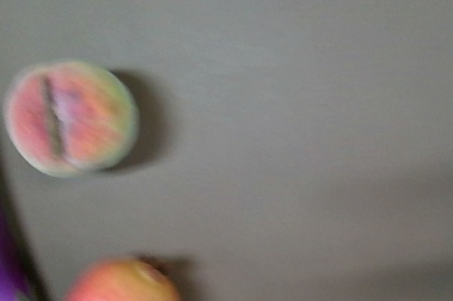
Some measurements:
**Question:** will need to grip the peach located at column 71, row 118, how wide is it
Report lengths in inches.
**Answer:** 3.3 inches, roughly.

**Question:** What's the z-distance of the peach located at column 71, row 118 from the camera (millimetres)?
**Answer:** That's 292 millimetres.

